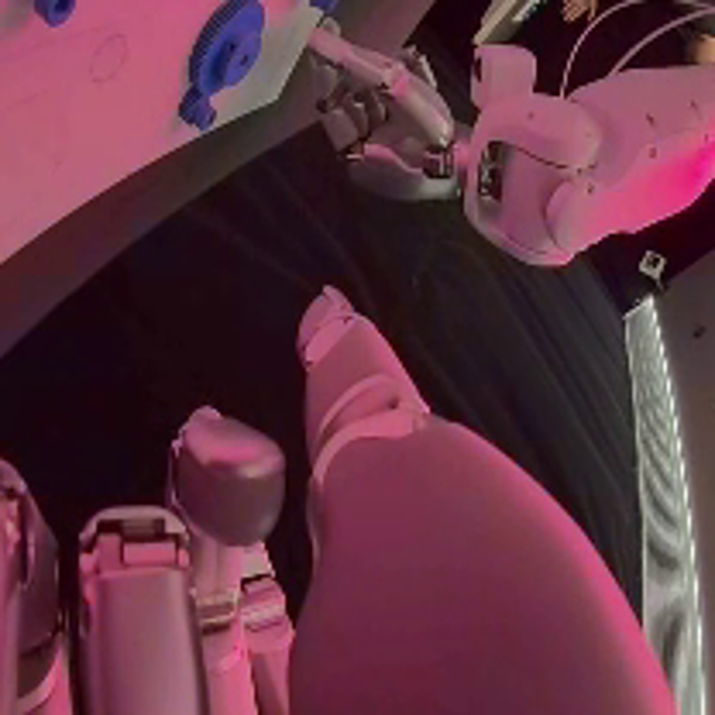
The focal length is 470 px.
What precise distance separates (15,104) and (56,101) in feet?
0.086

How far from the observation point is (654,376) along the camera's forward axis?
2202mm

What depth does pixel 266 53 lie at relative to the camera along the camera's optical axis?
1.168ft

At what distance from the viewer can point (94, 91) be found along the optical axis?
20.6cm

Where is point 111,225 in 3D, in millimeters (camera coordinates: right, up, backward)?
(-185, 89, -328)

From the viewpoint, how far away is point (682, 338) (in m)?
2.244

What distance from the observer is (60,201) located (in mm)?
234

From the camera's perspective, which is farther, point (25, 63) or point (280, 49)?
point (280, 49)

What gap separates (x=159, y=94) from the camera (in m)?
0.263

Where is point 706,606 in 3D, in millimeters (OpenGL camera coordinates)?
(1214, -606, -1222)

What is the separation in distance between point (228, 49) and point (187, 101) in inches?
1.66

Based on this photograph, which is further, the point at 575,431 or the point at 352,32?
the point at 575,431

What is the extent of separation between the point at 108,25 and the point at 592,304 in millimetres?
2602

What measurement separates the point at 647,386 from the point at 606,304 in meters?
0.524

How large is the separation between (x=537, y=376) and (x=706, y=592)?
0.874 m

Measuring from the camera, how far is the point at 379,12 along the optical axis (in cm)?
53.1

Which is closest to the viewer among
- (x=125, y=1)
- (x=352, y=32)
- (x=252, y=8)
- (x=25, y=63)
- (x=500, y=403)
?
(x=25, y=63)

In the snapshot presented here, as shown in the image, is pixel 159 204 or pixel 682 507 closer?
pixel 159 204

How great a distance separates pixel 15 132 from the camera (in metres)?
0.169

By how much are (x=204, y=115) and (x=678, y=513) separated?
195.8 cm

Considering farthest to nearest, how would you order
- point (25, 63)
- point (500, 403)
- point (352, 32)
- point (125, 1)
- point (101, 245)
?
point (500, 403), point (352, 32), point (101, 245), point (125, 1), point (25, 63)

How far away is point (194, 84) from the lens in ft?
0.912

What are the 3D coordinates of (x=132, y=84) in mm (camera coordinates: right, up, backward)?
(-121, 127, -231)
